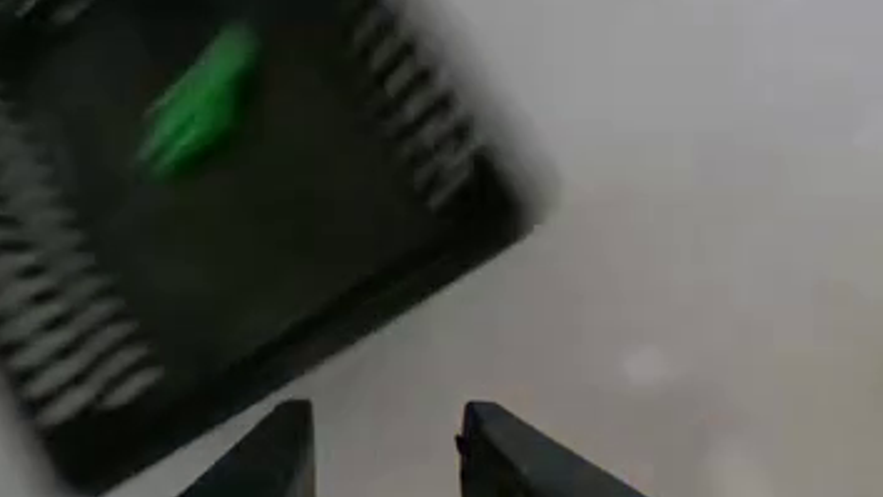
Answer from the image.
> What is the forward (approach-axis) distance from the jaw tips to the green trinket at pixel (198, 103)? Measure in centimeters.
11.1
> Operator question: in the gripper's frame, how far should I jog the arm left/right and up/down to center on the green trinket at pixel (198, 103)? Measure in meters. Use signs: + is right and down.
(-0.043, -0.032)
